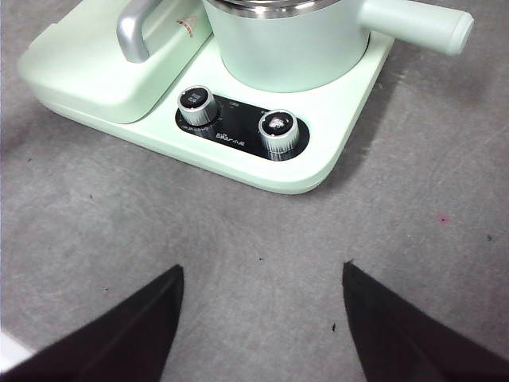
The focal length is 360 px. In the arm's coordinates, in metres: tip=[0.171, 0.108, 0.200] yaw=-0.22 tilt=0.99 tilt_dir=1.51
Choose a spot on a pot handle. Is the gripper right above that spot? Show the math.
Pot handle: pixel (437, 28)
Where the gripper would land: (313, 363)
Gap right in the image ≈ 0.118 m
Gap up in the image ≈ 0.206 m
Image right, in the arm's axes = (cos(yaw), sin(yaw)) = (cos(-0.22), sin(-0.22)) = (0.976, -0.218)
Image up, in the arm's axes = (-sin(yaw), cos(yaw)) = (0.218, 0.976)
Move = gap right × image right + gap up × image up = 0.118 × (0.976, -0.218) + 0.206 × (0.218, 0.976) = (0.160, 0.175) m
Target = tip + move = (0.171, 0.108) + (0.160, 0.175) = (0.331, 0.283) m
Length of the move = √(0.160² + 0.175²) = 0.237 m
Lined up (within 0.02 m)? 0.237 ≥ 0.02, so no
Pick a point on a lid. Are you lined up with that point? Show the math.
Lid: pixel (76, 68)
Where the gripper would land: (313, 363)
Gap right in the image ≈ -0.203 m
Gap up in the image ≈ 0.252 m
Image right, in the arm's axes = (cos(yaw), sin(yaw)) = (cos(-0.22), sin(-0.22)) = (0.976, -0.218)
Image up, in the arm's axes = (-sin(yaw), cos(yaw)) = (0.218, 0.976)
Move = gap right × image right + gap up × image up = -0.203 × (0.976, -0.218) + 0.252 × (0.218, 0.976) = (-0.143, 0.290) m
Target = tip + move = (0.171, 0.108) + (-0.143, 0.290) = (0.028, 0.398) m
Length of the move = √((-0.143)² + 0.290²) = 0.323 m
Lined up (within 0.02 m)? 0.323 ≥ 0.02, so no
